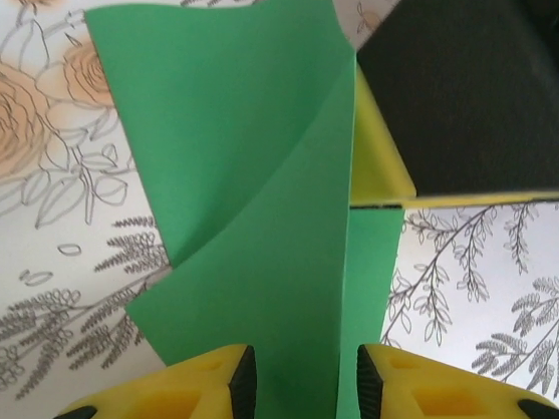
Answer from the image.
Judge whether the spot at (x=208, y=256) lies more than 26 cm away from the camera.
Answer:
no
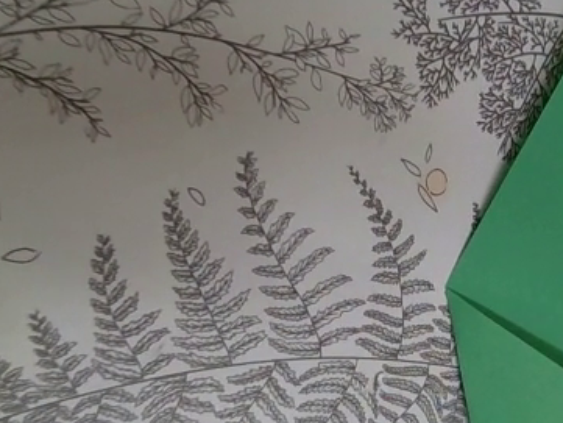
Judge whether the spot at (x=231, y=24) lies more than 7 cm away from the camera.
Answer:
yes
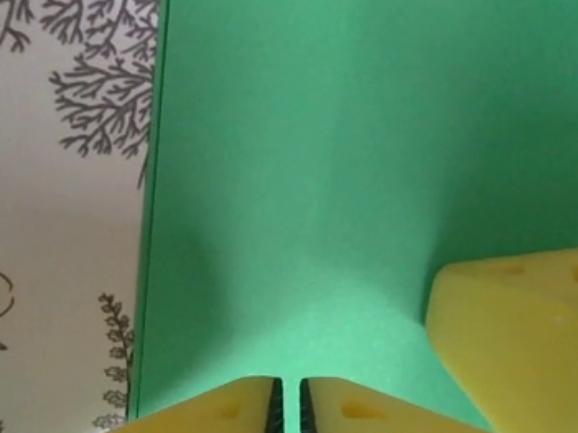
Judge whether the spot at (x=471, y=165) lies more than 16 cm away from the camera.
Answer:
no
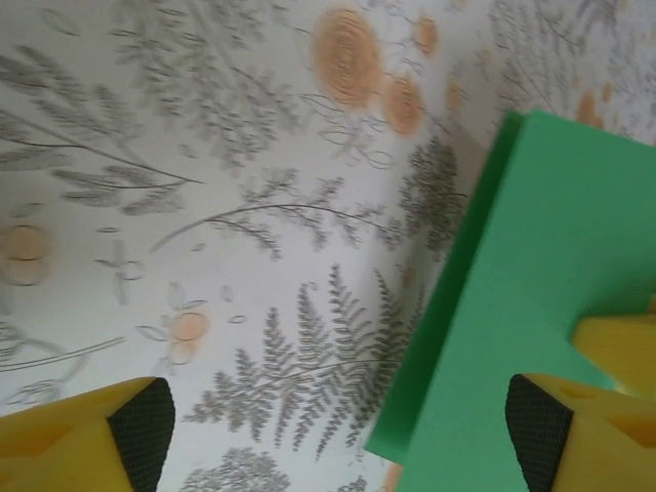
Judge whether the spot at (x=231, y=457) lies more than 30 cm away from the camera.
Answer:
no
